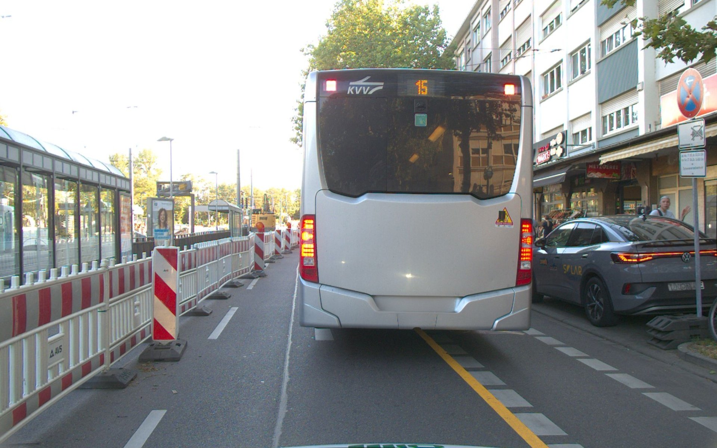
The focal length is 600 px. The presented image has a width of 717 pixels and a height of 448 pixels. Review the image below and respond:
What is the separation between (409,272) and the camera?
20.6ft

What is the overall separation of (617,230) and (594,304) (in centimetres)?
112

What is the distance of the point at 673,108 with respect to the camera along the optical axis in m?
14.9

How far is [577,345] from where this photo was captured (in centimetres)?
781

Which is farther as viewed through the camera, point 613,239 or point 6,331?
point 613,239

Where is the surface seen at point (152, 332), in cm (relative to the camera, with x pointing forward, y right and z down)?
(688, -241, 122)

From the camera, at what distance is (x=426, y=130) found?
629 centimetres

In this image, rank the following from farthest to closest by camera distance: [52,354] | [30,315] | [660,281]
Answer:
[660,281] → [52,354] → [30,315]

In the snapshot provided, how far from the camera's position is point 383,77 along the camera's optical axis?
20.8 feet

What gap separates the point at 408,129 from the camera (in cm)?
626

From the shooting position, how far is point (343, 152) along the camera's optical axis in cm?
629

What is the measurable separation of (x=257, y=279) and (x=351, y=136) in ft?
36.5

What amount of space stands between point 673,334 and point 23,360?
7.01m

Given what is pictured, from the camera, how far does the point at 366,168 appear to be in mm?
6249

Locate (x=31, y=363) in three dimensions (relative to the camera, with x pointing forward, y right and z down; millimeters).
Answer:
(4084, -2257, 921)

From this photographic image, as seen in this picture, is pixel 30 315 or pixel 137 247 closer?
pixel 30 315

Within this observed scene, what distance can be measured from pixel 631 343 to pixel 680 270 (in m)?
1.29

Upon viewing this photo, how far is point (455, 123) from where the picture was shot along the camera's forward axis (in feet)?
20.6

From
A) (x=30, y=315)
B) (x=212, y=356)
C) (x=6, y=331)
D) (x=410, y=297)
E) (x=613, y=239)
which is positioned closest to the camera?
(x=6, y=331)

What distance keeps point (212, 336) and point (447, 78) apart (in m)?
4.34

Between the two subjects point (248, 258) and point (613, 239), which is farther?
point (248, 258)

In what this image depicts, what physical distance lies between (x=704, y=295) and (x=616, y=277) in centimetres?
114

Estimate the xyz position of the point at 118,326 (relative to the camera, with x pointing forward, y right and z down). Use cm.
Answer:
(595, -243, 99)
